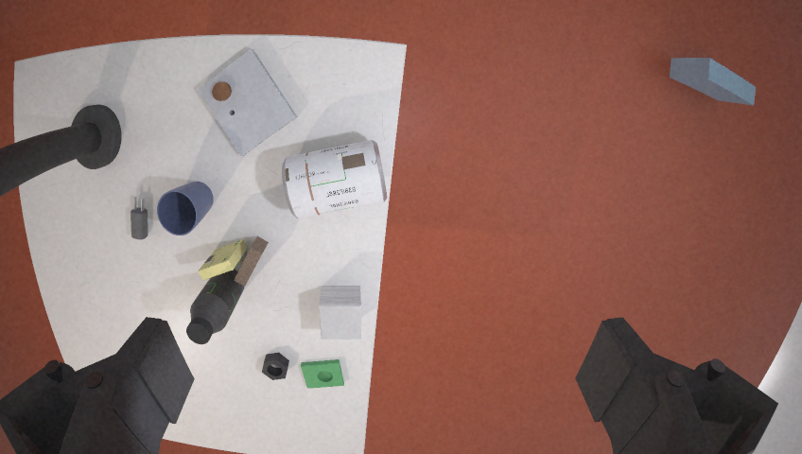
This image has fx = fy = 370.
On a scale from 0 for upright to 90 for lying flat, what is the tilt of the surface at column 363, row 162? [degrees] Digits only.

59

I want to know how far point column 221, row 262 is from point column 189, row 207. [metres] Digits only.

0.10

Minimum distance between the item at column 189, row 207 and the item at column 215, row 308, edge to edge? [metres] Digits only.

0.08

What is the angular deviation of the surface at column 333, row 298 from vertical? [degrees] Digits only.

0

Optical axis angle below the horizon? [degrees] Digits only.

69

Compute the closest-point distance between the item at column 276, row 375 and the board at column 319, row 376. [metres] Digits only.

0.02

